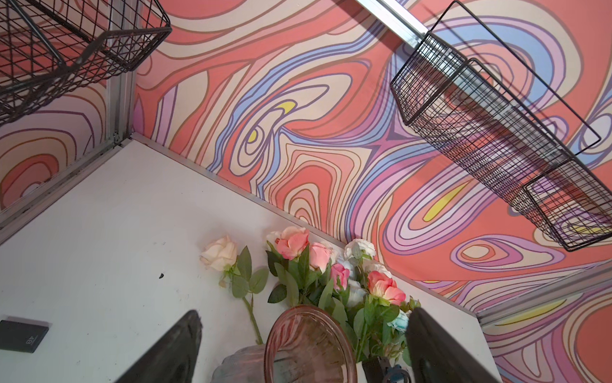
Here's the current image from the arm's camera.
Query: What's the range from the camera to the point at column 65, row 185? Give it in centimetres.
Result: 41.1cm
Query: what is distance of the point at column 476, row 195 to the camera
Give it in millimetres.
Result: 582mm
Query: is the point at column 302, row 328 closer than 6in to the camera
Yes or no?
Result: no
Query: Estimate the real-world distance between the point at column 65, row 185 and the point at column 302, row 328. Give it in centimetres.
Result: 46.7cm
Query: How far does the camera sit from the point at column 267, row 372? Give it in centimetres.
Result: 19.8cm
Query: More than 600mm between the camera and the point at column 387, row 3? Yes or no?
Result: no
